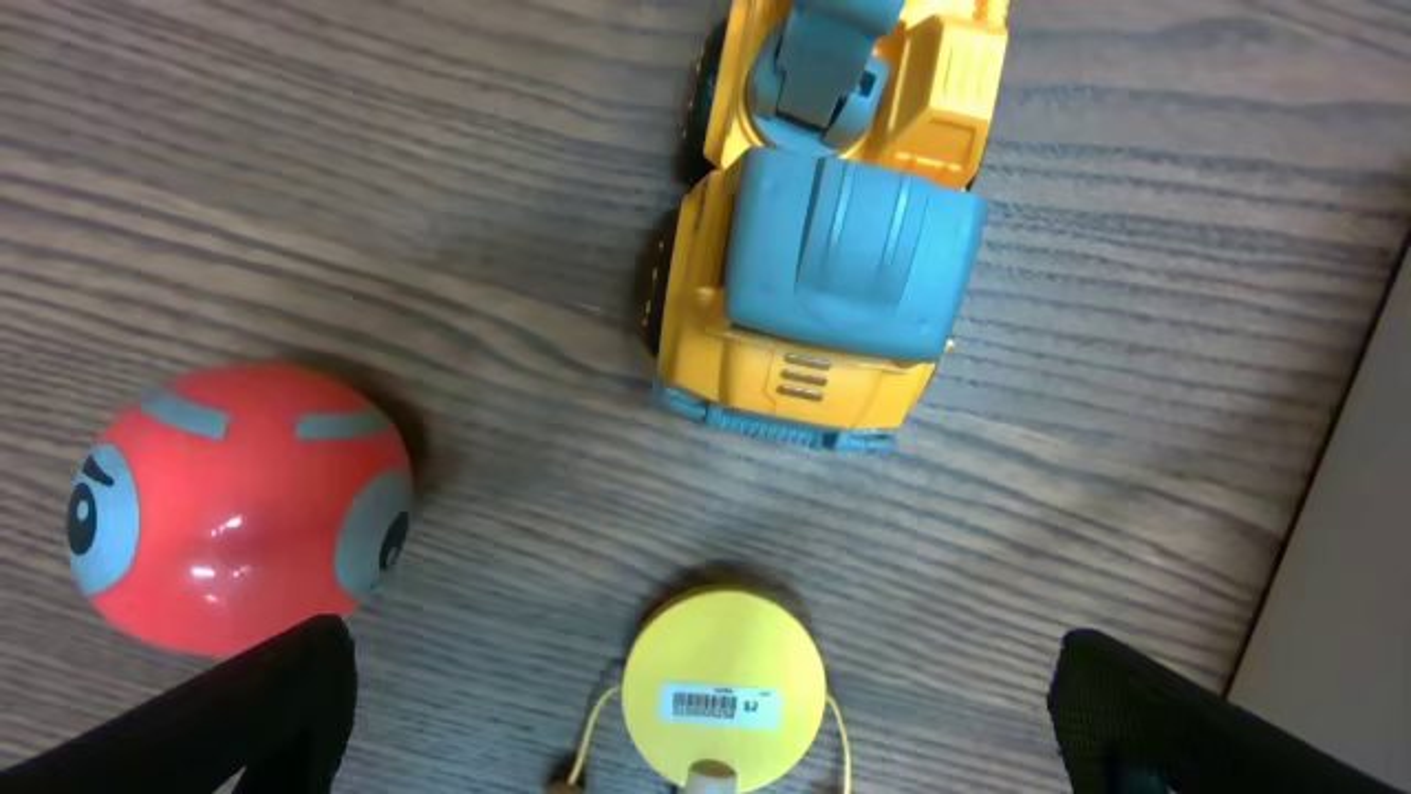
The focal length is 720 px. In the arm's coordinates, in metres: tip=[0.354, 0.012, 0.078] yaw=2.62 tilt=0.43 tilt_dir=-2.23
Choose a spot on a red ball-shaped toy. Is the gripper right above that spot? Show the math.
Red ball-shaped toy: at (232, 508)
Going straight down, the gripper lands at: (684, 522)
Error right in the image ≈ -0.078 m
Error up in the image ≈ 0.014 m
Image right, in the arm's axes = (cos(yaw), sin(yaw)) = (cos(2.62), sin(2.62)) = (-0.867, 0.498)
Image up, in the arm's axes = (-sin(yaw), cos(yaw)) = (-0.498, -0.867)
Move = error right × image right + error up × image up = -0.078 × (-0.867, 0.498) + 0.014 × (-0.498, -0.867) = (0.061, -0.051) m
Goal = tip + move = (0.354, 0.012) + (0.061, -0.051) = (0.415, -0.039) m
Distance to move = √(0.061² + (-0.051)²) = 0.080 m
Lined up (within 0.02 m)? 0.080 ≥ 0.02, so no
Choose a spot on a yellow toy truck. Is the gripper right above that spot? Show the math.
Yellow toy truck: at (827, 221)
Going straight down, the gripper lands at: (684, 522)
Error right in the image ≈ 0.019 m
Error up in the image ≈ 0.061 m
Image right, in the arm's axes = (cos(yaw), sin(yaw)) = (cos(2.62), sin(2.62)) = (-0.867, 0.498)
Image up, in the arm's axes = (-sin(yaw), cos(yaw)) = (-0.498, -0.867)
Move = error right × image right + error up × image up = 0.019 × (-0.867, 0.498) + 0.061 × (-0.498, -0.867) = (-0.047, -0.043) m
Goal = tip + move = (0.354, 0.012) + (-0.047, -0.043) = (0.307, -0.031) m
Distance to move = √((-0.047)² + (-0.043)²) = 0.064 m
Lined up (within 0.02 m)? 0.064 ≥ 0.02, so no
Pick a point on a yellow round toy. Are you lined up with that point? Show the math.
Yellow round toy: at (724, 695)
Going straight down, the gripper lands at: (684, 522)
Error right in the image ≈ 0.010 m
Error up in the image ≈ -0.041 m
Image right, in the arm's axes = (cos(yaw), sin(yaw)) = (cos(2.62), sin(2.62)) = (-0.867, 0.498)
Image up, in the arm's axes = (-sin(yaw), cos(yaw)) = (-0.498, -0.867)
Move = error right × image right + error up × image up = 0.010 × (-0.867, 0.498) + (-0.041) × (-0.498, -0.867) = (0.012, 0.041) m
Goal = tip + move = (0.354, 0.012) + (0.012, 0.041) = (0.366, 0.053) m
Distance to move = √(0.012² + 0.041²) = 0.043 m
Lined up (within 0.02 m)? 0.043 ≥ 0.02, so no
